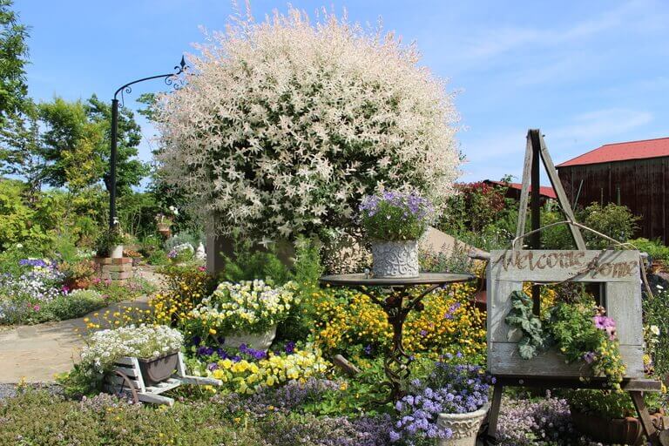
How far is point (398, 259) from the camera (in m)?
3.309
